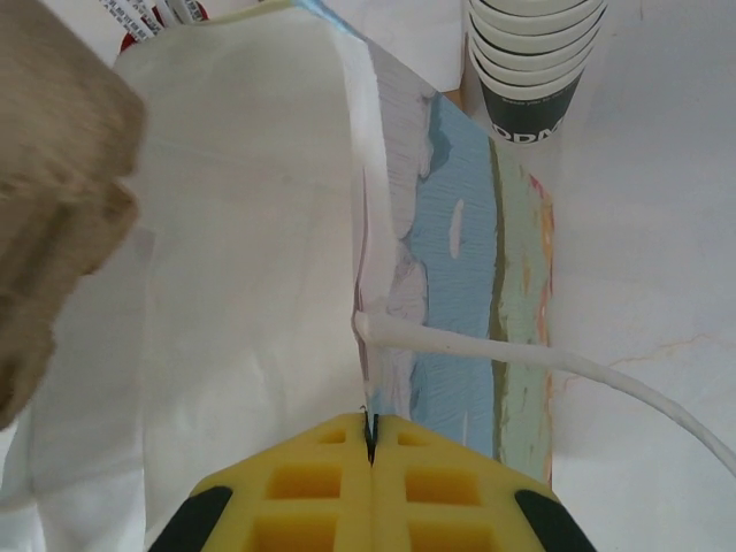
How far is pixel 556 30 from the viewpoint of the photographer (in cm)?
25.8

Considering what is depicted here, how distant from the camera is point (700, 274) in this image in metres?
0.351

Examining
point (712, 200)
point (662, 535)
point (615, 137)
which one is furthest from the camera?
point (615, 137)

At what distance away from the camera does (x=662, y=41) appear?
398 mm

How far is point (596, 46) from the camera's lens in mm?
414

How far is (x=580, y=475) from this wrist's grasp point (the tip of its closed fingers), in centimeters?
32.3

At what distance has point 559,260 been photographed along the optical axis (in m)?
0.383

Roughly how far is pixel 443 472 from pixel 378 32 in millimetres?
452

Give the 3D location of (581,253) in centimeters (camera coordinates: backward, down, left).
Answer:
(-37.9, -1.9, -18.2)

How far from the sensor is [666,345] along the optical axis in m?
0.347

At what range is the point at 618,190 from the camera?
381 millimetres

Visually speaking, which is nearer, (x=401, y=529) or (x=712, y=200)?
(x=401, y=529)

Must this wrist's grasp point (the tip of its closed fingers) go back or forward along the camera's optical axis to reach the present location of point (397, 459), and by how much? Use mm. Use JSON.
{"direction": "back", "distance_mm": 22}

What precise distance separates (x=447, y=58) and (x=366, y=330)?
383 millimetres

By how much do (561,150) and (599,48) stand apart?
0.346ft

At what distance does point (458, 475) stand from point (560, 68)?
0.300 m

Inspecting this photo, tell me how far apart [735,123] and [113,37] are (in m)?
0.717

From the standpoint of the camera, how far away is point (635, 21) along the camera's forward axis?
0.409 metres

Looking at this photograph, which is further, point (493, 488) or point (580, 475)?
point (580, 475)

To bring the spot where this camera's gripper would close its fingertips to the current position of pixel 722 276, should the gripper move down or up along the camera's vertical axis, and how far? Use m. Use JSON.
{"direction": "up", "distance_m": 0.033}

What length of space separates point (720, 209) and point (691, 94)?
4.13 inches

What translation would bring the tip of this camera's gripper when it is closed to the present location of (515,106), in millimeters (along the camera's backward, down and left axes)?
(-248, -163, -113)

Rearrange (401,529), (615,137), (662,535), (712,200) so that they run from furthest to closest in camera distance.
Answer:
1. (615,137)
2. (712,200)
3. (662,535)
4. (401,529)

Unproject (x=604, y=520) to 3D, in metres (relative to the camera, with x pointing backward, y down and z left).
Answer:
(-0.335, 0.183, -0.178)

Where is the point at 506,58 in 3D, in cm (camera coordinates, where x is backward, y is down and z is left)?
(-29.0, -14.1, -9.1)

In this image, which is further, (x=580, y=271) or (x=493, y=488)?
(x=580, y=271)

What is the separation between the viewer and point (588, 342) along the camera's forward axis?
0.364 meters
